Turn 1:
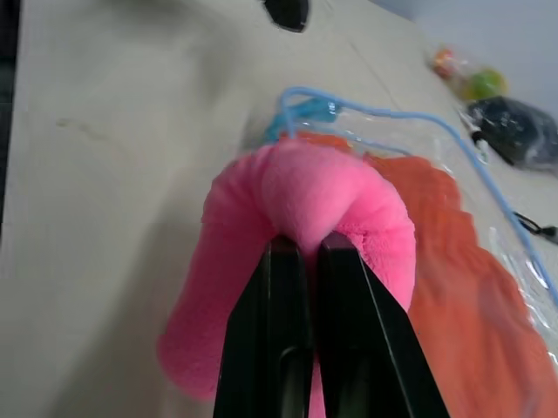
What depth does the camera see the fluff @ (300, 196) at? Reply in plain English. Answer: 8.4 cm or so.
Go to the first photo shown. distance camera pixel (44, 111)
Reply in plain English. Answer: It's 18.8 cm away.
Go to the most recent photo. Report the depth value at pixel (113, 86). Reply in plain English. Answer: That's 22.7 cm.
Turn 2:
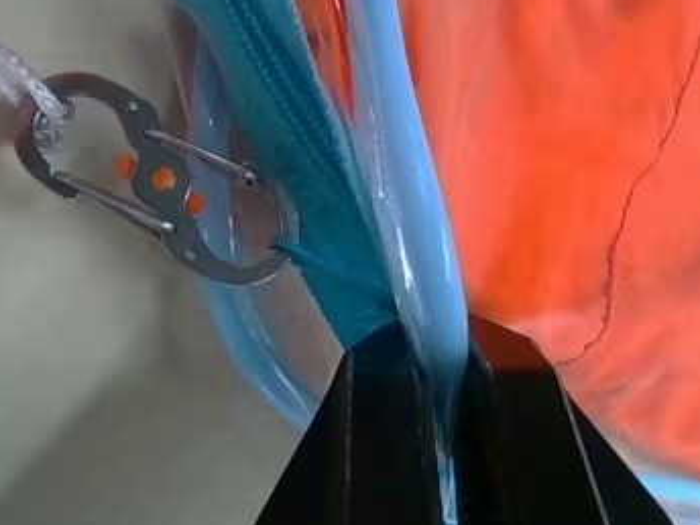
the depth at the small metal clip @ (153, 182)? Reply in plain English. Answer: 9.8 cm or so.
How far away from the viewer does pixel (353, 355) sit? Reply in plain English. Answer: 8.0 cm.
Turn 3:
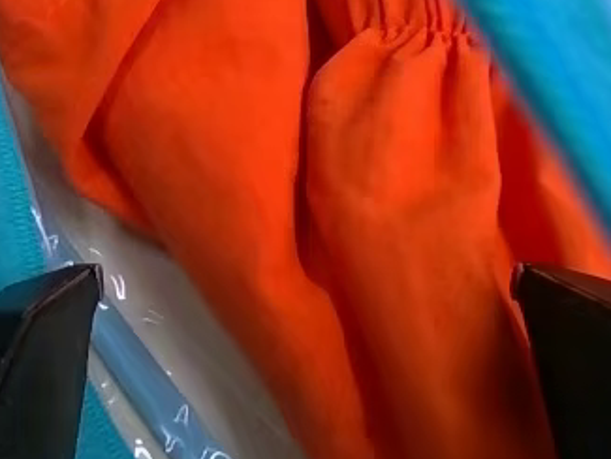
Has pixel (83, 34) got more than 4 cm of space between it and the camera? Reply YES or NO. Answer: YES.
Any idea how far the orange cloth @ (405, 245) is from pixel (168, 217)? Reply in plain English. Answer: Around 3.2 cm.
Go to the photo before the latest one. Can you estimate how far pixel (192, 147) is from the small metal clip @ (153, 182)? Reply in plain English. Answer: Straight line: 0.6 cm.
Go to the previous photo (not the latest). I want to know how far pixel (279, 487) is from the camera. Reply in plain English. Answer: About 6.9 cm from the camera.
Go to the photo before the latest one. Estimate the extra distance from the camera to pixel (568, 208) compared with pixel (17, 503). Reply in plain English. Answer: 3.1 cm more distance.
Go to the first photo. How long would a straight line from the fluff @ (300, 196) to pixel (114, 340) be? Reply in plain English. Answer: Just about 10.4 cm.
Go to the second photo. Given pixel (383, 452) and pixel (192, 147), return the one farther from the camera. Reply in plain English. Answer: Pixel (192, 147) is farther.
